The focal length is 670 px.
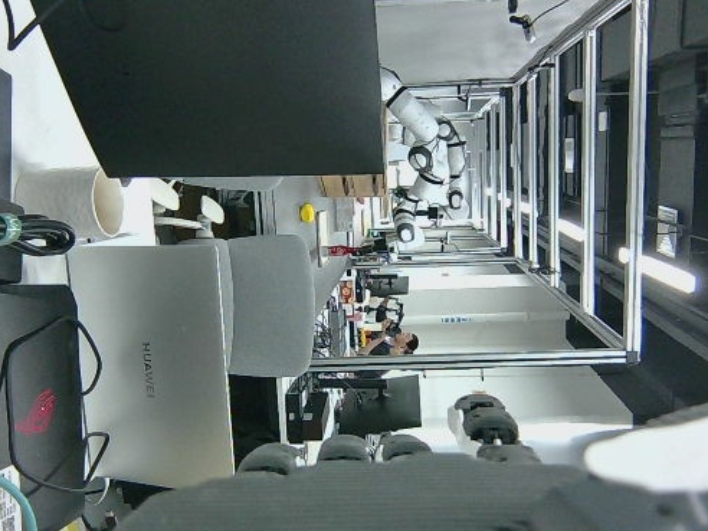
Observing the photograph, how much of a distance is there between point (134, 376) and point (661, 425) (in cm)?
77.6

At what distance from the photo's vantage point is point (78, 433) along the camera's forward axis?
0.774m

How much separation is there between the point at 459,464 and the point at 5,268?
0.704 m

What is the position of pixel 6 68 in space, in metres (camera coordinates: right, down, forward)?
(-0.376, -0.213, 0.734)

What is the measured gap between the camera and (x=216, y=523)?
9.7 cm

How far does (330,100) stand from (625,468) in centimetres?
59.2

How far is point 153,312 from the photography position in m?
0.810

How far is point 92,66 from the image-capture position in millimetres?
679

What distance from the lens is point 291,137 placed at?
2.320 feet

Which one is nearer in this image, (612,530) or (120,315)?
(612,530)

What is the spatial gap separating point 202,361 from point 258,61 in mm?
364

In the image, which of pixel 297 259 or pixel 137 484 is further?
pixel 297 259

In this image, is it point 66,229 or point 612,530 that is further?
point 66,229

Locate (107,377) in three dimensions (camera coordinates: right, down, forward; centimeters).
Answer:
(-31.0, 14.1, 83.7)

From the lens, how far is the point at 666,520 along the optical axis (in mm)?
77

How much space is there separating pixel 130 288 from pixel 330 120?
0.326 metres

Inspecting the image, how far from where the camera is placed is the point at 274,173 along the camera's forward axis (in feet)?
2.464

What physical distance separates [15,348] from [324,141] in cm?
38.1

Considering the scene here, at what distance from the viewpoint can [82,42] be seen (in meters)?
0.664

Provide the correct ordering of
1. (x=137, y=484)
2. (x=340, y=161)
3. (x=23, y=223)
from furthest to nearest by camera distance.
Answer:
(x=137, y=484), (x=340, y=161), (x=23, y=223)

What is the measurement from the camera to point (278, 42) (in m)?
0.634

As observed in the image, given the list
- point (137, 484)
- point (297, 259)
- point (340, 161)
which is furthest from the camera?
point (297, 259)

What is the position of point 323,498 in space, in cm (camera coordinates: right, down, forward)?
(-0.5, 3.6, 10.1)
